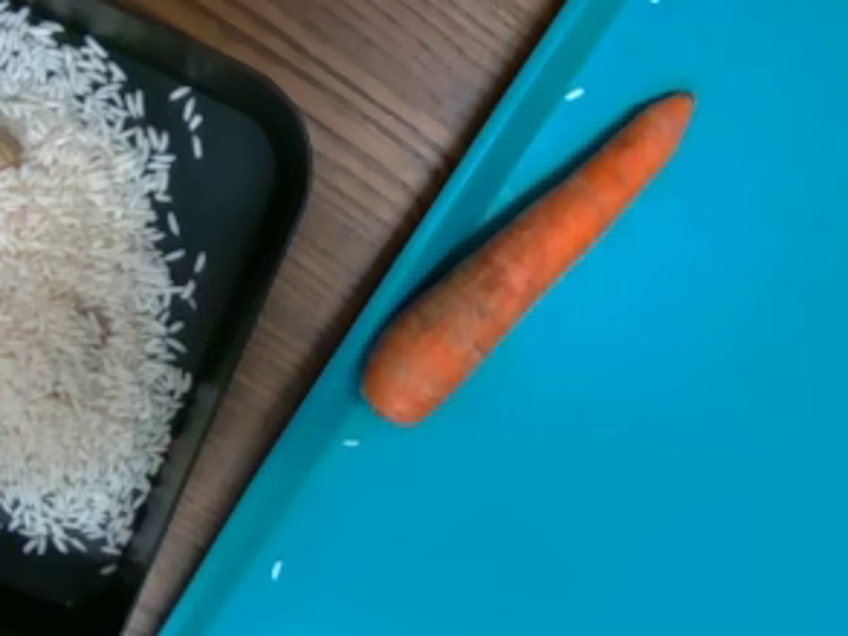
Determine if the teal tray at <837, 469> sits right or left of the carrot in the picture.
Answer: right
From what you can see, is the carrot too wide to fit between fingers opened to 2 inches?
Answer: nope
